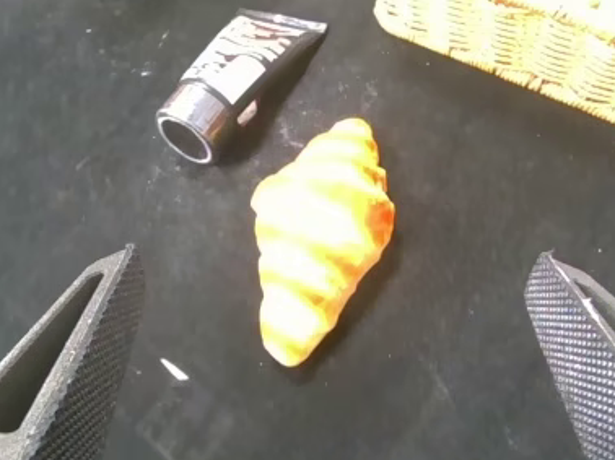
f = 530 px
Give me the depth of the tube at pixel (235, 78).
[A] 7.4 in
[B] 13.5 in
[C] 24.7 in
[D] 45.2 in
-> [B] 13.5 in
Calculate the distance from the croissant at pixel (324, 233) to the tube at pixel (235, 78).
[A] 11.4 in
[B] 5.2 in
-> [B] 5.2 in
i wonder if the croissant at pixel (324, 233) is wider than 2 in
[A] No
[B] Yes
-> [B] Yes
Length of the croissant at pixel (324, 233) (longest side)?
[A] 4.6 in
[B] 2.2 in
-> [A] 4.6 in
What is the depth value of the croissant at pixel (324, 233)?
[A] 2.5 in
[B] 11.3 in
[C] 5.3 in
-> [B] 11.3 in
